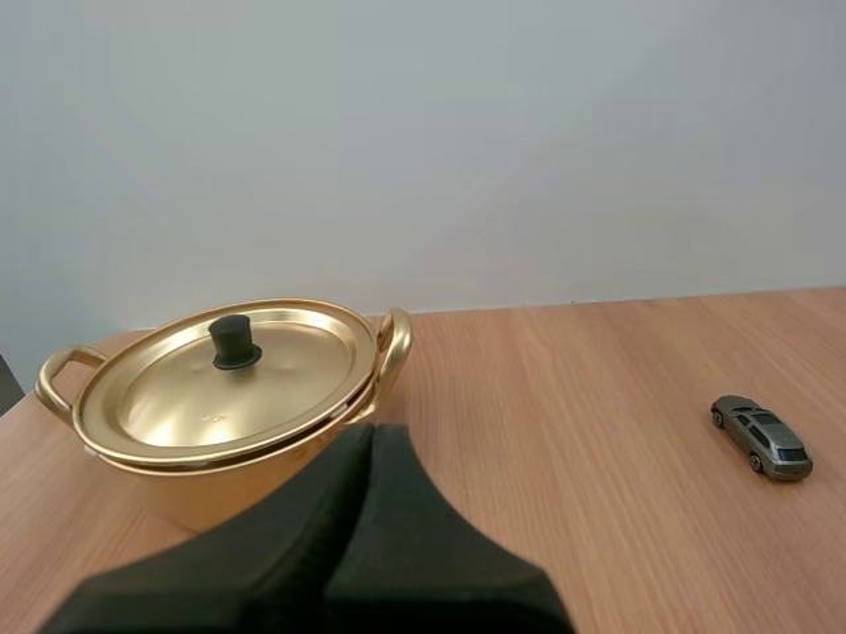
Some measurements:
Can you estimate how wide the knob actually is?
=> approx. 20 mm
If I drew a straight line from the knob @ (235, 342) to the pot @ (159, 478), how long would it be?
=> approx. 81 mm
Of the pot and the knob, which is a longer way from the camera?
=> the knob
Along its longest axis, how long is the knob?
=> approx. 32 mm
